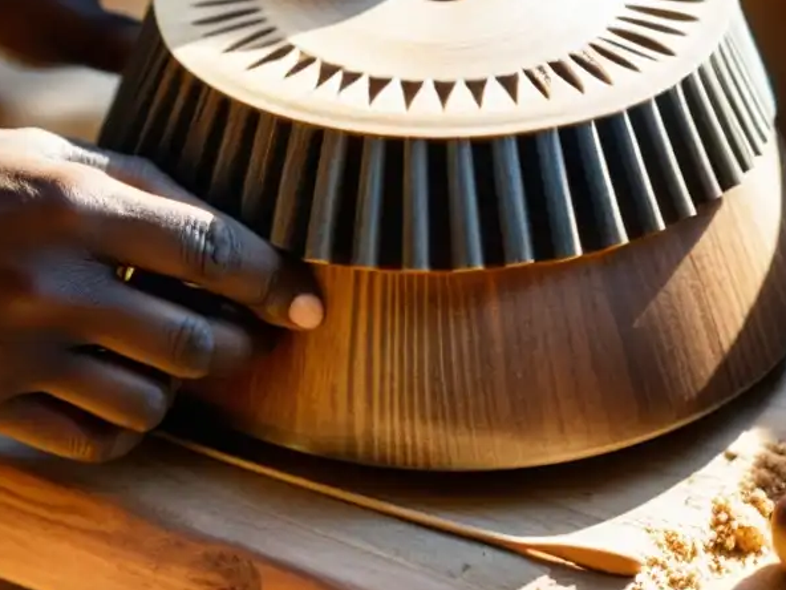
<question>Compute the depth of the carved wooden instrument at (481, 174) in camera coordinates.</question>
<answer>0.736 m.</answer>
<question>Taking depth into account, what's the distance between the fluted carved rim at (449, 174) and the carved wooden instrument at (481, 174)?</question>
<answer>0.010 m.</answer>
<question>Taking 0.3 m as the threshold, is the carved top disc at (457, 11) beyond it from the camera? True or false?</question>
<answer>True.</answer>
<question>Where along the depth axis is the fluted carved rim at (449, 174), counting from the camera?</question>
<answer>0.734 m.</answer>
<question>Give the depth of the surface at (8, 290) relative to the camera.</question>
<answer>0.743 m.</answer>
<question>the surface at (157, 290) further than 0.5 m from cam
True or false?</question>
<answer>True.</answer>
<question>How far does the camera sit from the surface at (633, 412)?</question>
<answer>0.757 m.</answer>
